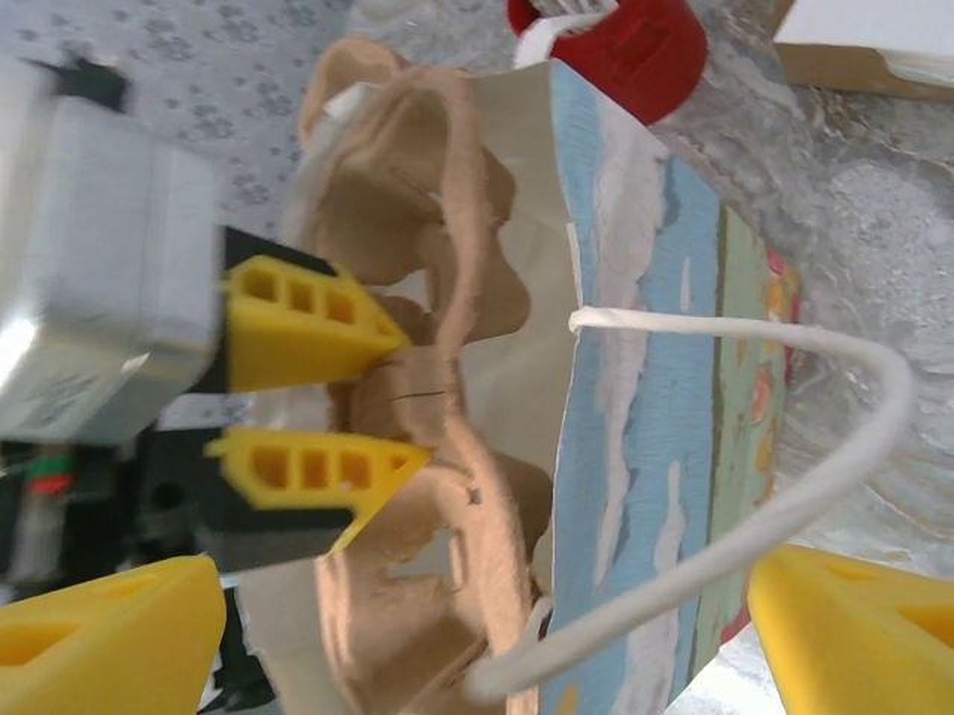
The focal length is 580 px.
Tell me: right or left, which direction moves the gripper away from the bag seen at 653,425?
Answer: left
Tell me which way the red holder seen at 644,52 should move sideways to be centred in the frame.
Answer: left
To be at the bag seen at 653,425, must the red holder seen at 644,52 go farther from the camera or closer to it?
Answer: closer
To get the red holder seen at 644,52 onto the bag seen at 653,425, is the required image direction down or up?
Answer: down
